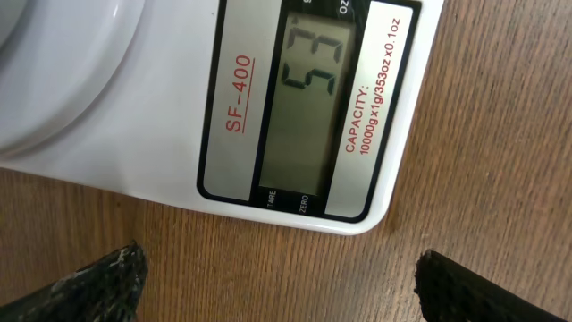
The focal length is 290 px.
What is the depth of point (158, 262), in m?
0.126
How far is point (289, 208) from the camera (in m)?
0.094
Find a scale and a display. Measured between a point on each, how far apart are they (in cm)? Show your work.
Scale: at (223, 107), depth ≈ 8.7 cm
Display: at (318, 37), depth ≈ 8.3 cm
Gap across the image ≈ 3.4 cm
Depth gap = 8.7 − 8.3 = 0.4 cm
Distance = √(gap across the image² + depth gap²) = √(3.4² + 0.4²) = 3.4 cm
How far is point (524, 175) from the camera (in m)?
0.101
